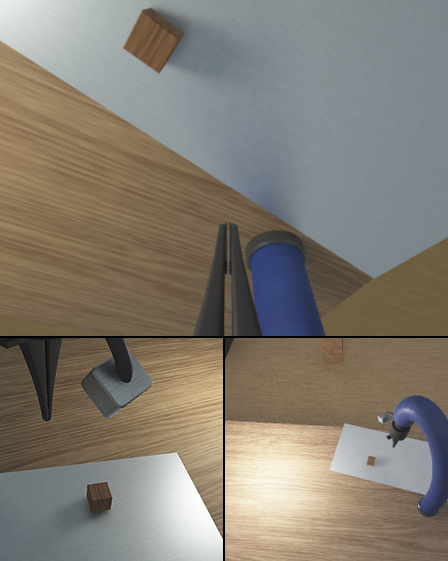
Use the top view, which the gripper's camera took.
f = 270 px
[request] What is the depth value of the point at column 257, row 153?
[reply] 32.3 centimetres
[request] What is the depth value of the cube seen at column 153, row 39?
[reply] 22.4 centimetres
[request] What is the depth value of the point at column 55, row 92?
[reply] 28.3 centimetres
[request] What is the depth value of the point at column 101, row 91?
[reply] 28.2 centimetres
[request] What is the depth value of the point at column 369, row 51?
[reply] 26.1 centimetres
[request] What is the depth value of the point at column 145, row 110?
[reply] 29.3 centimetres
